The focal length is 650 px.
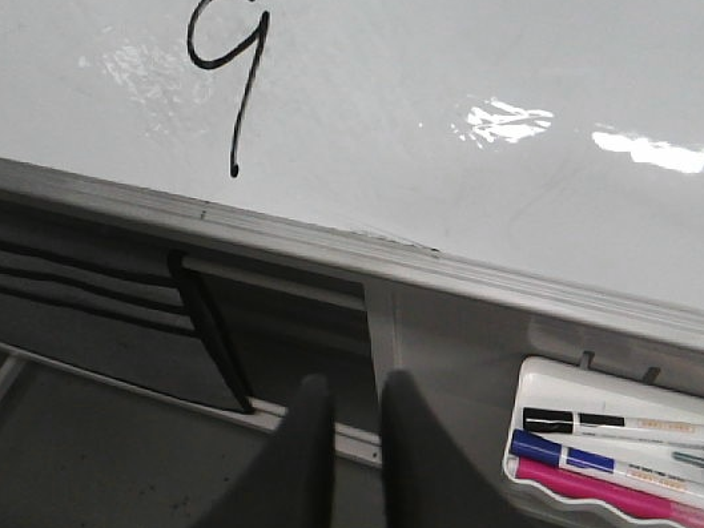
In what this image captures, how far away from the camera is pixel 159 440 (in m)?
1.189

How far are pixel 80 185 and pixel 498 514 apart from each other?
36.7 cm

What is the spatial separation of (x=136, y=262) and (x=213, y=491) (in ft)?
2.400

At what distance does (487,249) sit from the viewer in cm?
32.3

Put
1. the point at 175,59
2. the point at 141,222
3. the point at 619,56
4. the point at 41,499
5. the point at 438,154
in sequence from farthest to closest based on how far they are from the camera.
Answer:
the point at 41,499 > the point at 141,222 > the point at 175,59 > the point at 438,154 > the point at 619,56

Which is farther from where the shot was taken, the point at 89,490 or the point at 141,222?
the point at 89,490

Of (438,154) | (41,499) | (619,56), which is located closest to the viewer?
(619,56)

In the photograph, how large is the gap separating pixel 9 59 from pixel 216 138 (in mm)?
138

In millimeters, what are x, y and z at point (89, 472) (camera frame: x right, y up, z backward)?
(-460, -366, -1168)

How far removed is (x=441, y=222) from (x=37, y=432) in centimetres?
113.4

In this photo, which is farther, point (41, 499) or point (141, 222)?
point (41, 499)

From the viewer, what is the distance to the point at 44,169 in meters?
0.393

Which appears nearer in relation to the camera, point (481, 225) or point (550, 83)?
point (550, 83)

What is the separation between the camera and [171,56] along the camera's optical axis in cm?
35.0

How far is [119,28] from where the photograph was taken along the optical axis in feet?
1.166

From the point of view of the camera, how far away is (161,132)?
1.192 feet

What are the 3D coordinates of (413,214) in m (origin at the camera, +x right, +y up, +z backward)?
(0.031, 0.025, -0.330)

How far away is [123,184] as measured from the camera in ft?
1.244

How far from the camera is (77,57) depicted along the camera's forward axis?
1.206ft

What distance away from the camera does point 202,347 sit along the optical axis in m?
0.598

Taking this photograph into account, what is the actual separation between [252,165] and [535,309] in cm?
16.5

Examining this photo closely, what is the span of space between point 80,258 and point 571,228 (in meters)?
0.396

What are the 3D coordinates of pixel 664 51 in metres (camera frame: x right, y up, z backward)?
(0.133, 0.091, -0.277)
